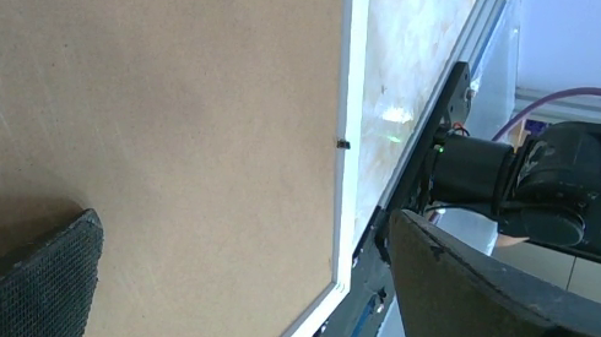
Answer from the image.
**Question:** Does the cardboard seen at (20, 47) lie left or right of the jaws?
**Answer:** My answer: left.

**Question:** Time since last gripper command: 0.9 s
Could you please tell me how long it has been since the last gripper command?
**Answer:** 0.9 s

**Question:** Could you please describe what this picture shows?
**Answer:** A close-up view shows a flat brown board with a white edge, dark textured gripper fingers at the lower corners, and black robotic equipment with cables on the right.

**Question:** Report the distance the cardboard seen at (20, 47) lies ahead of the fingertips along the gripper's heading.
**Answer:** 1.6 centimeters ahead.

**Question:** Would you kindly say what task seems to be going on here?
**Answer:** A gripper with nothing visible between its fingers seems to be held over a flat board, though the exact task isn't clear.

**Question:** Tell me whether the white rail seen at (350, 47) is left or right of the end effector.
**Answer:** Right, I think.

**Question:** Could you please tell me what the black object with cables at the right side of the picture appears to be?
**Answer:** Part of a robot arm

